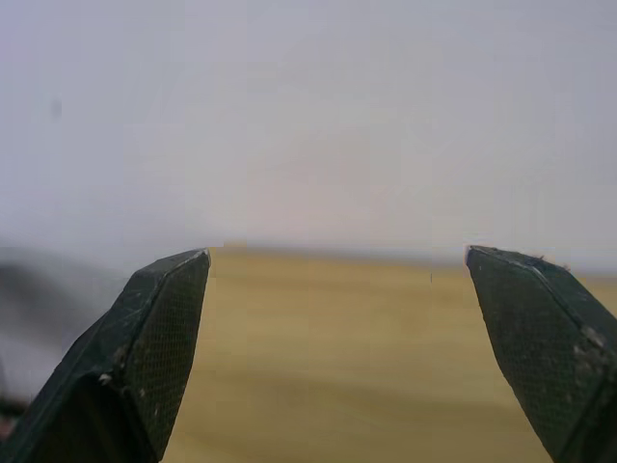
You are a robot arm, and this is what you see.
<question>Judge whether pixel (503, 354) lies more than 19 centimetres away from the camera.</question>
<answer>no</answer>
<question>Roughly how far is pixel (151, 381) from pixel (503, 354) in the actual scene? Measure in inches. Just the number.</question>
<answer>2.8</answer>
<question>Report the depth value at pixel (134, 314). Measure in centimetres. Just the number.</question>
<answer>6.4</answer>
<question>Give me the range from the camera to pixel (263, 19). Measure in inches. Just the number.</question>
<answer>8.6</answer>
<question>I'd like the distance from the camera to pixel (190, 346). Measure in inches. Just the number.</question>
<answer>3.3</answer>
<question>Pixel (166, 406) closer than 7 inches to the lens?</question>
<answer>yes</answer>
